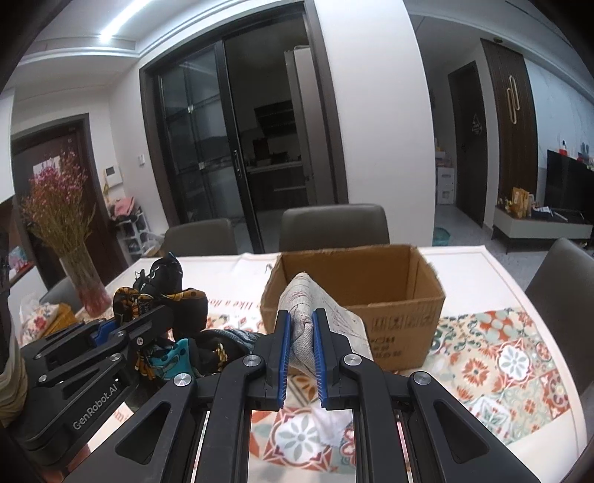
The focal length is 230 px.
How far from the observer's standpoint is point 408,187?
1298mm

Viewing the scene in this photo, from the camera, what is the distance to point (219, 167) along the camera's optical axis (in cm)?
161.2

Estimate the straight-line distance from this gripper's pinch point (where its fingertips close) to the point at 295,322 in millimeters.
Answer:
19

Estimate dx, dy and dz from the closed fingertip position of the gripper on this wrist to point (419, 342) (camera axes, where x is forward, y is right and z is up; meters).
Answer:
(0.138, 0.161, -0.082)

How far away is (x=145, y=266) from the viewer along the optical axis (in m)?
0.84

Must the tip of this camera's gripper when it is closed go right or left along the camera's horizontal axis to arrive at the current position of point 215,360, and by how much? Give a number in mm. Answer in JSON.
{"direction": "left", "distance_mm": 78}

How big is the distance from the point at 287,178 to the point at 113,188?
2465 mm

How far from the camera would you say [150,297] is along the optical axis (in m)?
0.13

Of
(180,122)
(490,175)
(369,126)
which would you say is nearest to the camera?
(369,126)

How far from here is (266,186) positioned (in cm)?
349.8

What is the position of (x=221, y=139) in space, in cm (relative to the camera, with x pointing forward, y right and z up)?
(149.1, -59.2, 88.0)

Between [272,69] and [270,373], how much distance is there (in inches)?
151.92

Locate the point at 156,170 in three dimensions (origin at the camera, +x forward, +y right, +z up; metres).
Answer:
(1.609, -1.251, 0.744)

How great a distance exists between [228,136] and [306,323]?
67.12 inches

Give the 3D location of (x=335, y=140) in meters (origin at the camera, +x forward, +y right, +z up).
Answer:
(1.263, 0.215, 0.705)

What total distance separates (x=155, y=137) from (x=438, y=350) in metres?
2.24

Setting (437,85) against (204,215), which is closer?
(204,215)

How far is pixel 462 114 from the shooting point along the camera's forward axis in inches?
83.24

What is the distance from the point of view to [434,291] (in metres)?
0.26

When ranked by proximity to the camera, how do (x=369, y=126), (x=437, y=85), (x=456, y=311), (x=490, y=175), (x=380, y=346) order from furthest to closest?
1. (x=437, y=85)
2. (x=490, y=175)
3. (x=369, y=126)
4. (x=456, y=311)
5. (x=380, y=346)

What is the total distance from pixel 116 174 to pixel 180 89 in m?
1.07

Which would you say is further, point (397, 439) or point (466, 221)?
point (466, 221)

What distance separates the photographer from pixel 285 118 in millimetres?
3165

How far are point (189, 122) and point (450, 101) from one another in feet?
11.49

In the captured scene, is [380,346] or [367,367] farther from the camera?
[380,346]

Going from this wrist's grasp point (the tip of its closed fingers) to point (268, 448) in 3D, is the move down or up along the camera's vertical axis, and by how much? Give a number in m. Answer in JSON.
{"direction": "down", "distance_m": 0.225}

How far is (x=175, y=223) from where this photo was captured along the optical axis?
1879mm
